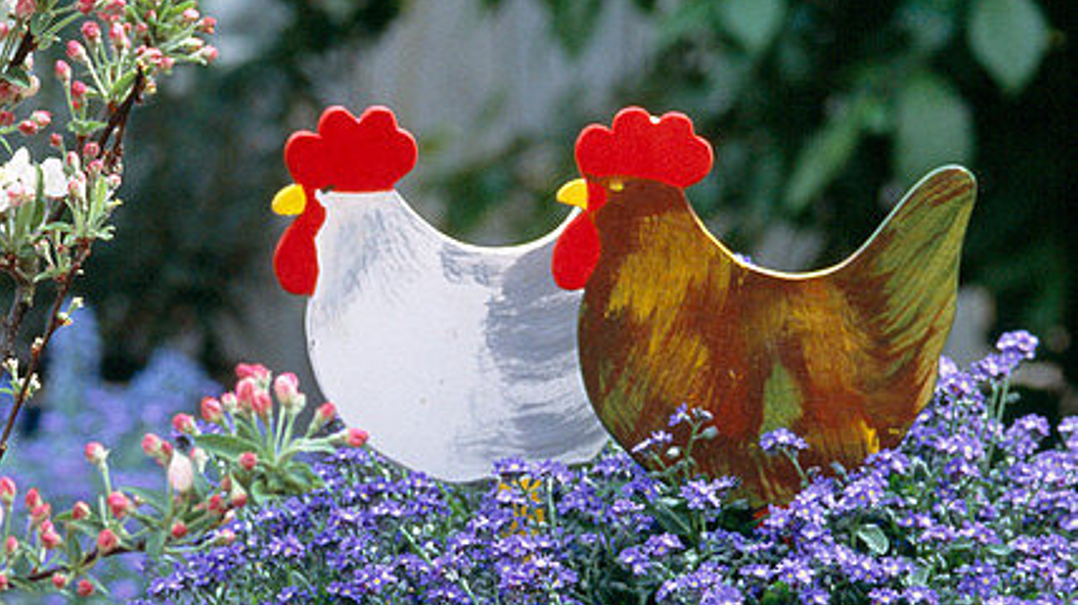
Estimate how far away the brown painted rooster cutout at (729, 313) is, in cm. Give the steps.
Edge pixels: (551, 262), (947, 334)
True span ≈ 19.0 cm
Apparent span = √((947 − 551)² + (334 − 262)²) = 402 px
Focal length ≈ 7870 px
Distance = focal length × true span / apparent span = 7870 × 19.0 / 402 = 372.0 cm
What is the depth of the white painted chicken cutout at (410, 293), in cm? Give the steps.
Edge pixels: (340, 107), (483, 478)
True span ≈ 19.0 cm
Apparent span = √((483 − 340)² + (478 − 107)²) = 398 px
Distance = focal length × true span / apparent span = 7870 × 19.0 / 398 = 375.7 cm
